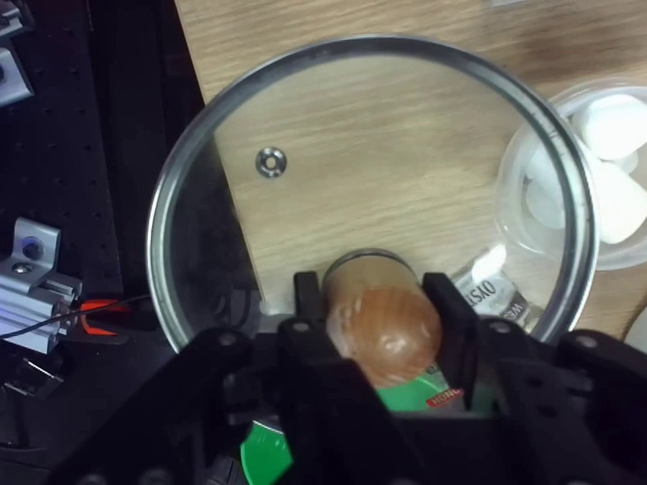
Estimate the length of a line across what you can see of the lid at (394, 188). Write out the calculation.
Actual size ≈ 16.9 cm
Edges: (155, 195), (587, 184)
Size in pixels = √((587 - 155)² + (195 - 184)²) = 432 px
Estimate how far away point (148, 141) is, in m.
0.363
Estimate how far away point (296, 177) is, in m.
0.334
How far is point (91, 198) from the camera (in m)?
0.376
